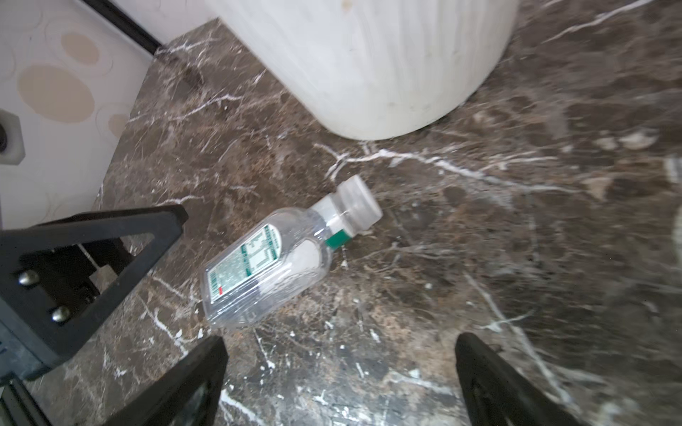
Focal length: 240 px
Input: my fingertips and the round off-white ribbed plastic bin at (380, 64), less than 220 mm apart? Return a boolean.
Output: True
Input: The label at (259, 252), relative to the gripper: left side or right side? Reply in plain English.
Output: For the label at (259, 252), it's left.
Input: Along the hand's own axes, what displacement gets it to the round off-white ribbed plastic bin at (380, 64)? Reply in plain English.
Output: The gripper should go 27 mm right, 97 mm up and 110 mm forward.
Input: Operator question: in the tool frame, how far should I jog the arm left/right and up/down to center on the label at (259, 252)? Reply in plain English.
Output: To line the gripper up with the label at (259, 252) in its own frame, it should move 61 mm left and 23 mm down.
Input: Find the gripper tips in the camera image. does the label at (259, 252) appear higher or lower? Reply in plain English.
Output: In the camera image, the label at (259, 252) appears higher than the gripper tips.
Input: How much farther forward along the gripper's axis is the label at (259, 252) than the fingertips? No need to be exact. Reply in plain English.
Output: 91 mm more.
